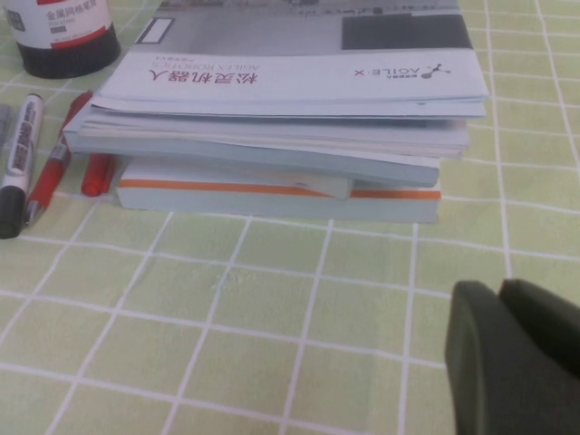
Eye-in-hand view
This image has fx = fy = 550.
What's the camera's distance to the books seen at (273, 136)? 12 inches
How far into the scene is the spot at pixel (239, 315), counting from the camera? 11 inches
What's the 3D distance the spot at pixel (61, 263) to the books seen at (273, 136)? 5 inches
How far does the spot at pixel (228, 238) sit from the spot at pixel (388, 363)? 4 inches
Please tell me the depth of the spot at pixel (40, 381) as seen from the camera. 10 inches
